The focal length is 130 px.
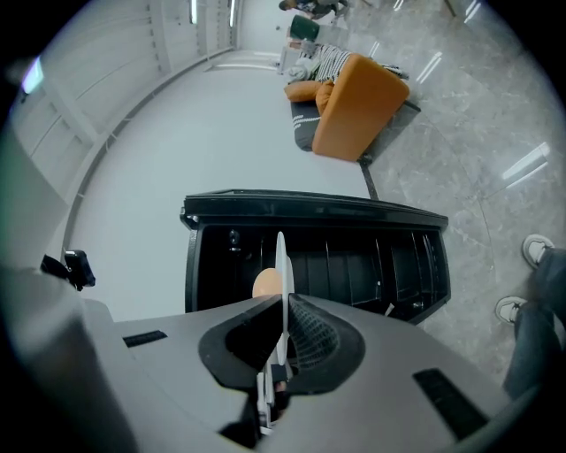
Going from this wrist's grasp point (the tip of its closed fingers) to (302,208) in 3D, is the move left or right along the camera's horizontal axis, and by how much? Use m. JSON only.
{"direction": "right", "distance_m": 0.049}

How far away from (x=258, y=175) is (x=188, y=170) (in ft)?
1.73

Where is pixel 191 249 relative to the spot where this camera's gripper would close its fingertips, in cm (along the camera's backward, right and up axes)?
(-18.3, -22.5, -0.6)

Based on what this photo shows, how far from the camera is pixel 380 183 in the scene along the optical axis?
38.75 inches

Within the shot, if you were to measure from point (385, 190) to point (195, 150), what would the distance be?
1.59 m

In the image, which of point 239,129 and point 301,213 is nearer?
point 301,213

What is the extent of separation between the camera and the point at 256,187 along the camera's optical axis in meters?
0.84

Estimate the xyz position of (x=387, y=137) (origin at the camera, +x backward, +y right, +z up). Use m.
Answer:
(-0.816, 0.851, 0.733)

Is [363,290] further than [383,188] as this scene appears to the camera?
No

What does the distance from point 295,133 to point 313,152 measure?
0.24 m

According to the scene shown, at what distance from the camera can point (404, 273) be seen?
567 mm

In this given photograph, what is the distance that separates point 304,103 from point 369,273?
1.63 m

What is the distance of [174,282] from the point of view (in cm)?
56.8

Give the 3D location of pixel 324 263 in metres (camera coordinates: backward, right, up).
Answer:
(-0.652, 0.201, -0.189)

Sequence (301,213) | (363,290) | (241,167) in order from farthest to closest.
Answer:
(241,167) > (363,290) > (301,213)

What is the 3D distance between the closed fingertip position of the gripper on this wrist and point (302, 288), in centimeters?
55.8

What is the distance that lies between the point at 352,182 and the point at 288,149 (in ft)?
1.94

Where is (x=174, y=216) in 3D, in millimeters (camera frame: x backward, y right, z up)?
(-689, -682, 61)

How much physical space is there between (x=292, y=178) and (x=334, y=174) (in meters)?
0.36

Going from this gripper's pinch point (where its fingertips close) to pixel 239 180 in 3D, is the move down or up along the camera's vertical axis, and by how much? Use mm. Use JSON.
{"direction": "up", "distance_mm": 355}

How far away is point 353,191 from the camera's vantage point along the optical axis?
96.9 cm

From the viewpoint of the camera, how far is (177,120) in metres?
0.98

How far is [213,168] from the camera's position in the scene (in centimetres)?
84.3

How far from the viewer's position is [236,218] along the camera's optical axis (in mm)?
323

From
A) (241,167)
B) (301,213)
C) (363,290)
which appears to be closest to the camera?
(301,213)

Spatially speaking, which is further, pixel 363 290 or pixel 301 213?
pixel 363 290

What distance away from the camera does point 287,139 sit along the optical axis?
104.8 centimetres
